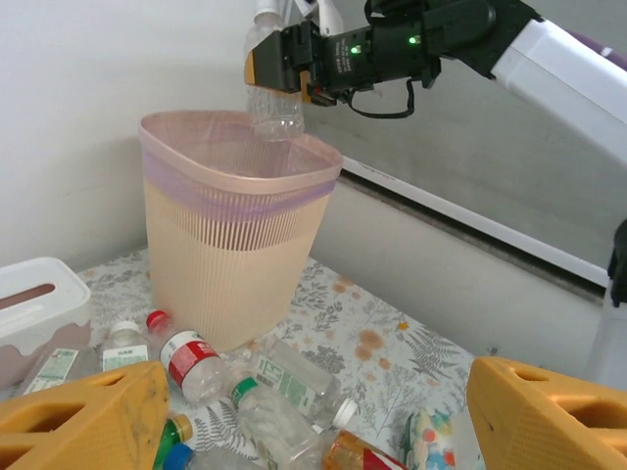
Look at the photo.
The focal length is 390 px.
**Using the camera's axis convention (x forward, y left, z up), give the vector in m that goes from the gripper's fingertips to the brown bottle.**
(0.346, -0.046, -0.215)

